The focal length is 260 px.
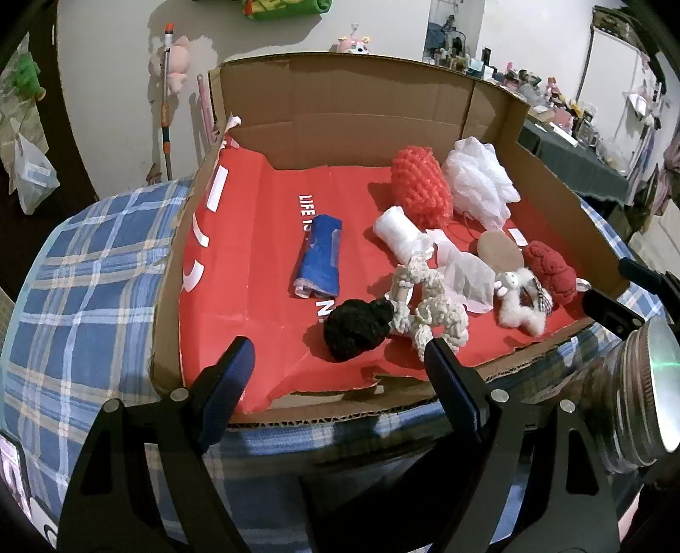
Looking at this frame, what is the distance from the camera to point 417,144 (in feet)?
0.929

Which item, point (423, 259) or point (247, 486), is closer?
point (247, 486)

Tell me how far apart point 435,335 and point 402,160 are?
16.0cm

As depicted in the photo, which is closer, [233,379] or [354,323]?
[233,379]

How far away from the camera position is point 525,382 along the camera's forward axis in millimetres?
143

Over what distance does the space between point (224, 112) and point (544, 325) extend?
0.346 meters

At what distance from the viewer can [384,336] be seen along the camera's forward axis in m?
0.141

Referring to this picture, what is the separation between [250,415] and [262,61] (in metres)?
0.278

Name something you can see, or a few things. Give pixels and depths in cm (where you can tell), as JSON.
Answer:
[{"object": "blue plaid cloth", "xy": [85, 277]}, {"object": "white bath pouf", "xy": [480, 179], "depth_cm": 21.6}, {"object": "cardboard box", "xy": [349, 106], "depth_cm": 23.8}, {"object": "blue roll", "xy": [321, 262], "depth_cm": 17.9}, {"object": "white roll", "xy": [398, 232], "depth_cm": 19.7}, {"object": "black pom", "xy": [355, 330], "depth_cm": 13.2}]

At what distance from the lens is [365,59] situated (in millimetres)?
197

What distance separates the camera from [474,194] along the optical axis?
0.223 m

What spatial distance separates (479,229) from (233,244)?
234 millimetres

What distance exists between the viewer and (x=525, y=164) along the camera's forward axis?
247 mm

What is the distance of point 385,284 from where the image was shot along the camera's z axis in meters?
0.189

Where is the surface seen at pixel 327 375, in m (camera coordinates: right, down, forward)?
(-0.006, 0.060, 0.142)

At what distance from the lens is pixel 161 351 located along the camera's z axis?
0.086 m

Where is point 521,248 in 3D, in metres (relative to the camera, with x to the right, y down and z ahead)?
(0.197, -0.025, 0.232)

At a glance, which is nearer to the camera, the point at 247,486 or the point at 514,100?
the point at 247,486
